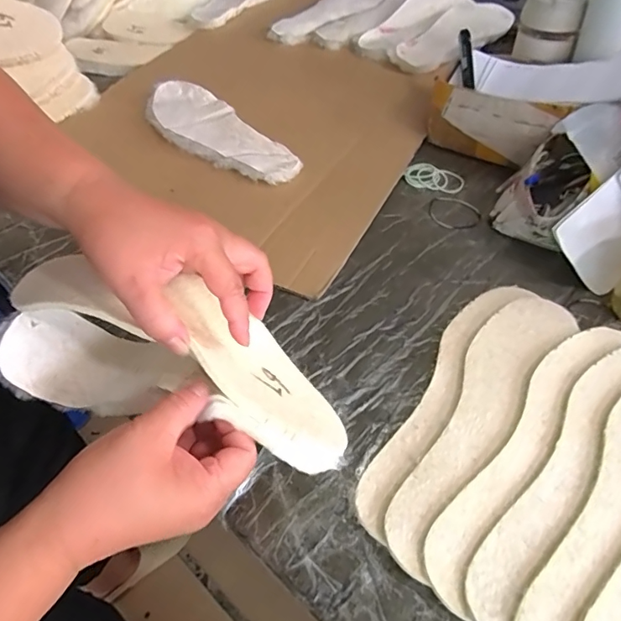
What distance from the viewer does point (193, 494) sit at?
10.20 inches

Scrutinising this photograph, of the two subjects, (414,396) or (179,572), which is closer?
(414,396)

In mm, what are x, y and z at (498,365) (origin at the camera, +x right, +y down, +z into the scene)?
(161, 47, 412)

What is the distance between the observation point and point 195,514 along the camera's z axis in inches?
10.25

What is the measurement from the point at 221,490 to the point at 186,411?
0.050 metres

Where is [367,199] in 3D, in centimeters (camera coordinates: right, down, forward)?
(7.9, -15.3, 66.2)

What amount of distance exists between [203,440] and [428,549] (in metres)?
0.163

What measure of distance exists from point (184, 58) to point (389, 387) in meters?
0.765

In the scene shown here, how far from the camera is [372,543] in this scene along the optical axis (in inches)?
12.85

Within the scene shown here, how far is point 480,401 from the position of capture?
1.268ft

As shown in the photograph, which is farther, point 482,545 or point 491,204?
point 491,204

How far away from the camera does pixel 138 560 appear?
3.312ft

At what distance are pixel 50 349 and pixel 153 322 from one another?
4.80 inches

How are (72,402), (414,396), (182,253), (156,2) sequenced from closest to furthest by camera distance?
(182,253) < (72,402) < (414,396) < (156,2)

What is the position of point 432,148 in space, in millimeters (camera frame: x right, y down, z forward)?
(173, -230, 684)

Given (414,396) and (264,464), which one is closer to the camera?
(264,464)

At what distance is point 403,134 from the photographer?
677 millimetres

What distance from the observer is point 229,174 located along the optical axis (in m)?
0.618

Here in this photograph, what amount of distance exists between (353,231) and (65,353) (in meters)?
0.420

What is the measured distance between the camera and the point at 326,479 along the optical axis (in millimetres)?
359

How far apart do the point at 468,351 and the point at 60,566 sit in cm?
33.3

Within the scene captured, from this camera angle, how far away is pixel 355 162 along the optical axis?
2.242ft

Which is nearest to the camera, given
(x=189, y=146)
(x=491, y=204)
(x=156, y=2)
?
(x=491, y=204)
